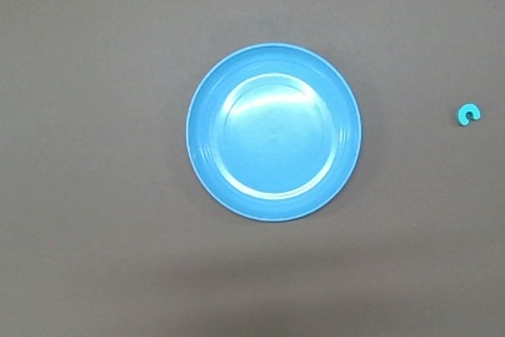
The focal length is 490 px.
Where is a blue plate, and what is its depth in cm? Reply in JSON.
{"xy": [274, 123], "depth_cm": 56.1}
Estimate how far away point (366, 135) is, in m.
0.565
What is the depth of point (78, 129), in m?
0.572
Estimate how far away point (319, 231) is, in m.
0.585
